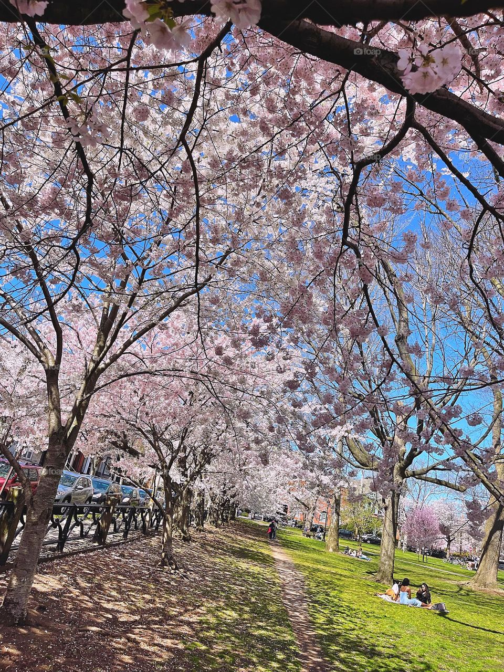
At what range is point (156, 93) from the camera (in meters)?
4.77

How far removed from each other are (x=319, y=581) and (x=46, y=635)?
35.1 ft

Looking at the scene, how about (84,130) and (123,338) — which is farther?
(123,338)

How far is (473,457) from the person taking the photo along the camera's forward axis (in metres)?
6.06

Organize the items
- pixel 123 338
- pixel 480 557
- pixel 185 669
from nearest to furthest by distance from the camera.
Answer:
pixel 185 669 → pixel 123 338 → pixel 480 557

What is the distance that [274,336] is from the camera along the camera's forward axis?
6.87m

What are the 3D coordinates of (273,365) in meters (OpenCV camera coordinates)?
(0.56, 0.75, 10.92)

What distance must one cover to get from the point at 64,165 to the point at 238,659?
19.7 feet

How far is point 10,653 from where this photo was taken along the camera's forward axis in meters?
3.79

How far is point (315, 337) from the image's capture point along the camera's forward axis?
8.12m

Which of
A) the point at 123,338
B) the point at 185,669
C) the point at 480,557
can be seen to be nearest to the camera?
the point at 185,669

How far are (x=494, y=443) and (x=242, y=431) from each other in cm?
861

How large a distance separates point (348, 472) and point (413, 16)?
8459mm

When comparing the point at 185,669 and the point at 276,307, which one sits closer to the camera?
the point at 185,669

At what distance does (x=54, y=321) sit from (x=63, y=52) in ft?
9.11

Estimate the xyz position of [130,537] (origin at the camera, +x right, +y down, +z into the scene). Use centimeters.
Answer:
(-345, 572, 1202)

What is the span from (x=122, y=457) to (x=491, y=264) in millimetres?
15193

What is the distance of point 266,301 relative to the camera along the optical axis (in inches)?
257

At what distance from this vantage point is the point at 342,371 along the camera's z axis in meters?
6.27

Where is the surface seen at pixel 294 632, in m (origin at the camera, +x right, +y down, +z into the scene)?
(0.69, 4.79, 6.84)

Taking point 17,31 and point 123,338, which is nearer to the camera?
point 17,31

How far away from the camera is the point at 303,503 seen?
32.9m

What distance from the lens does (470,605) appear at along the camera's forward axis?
13.9 metres
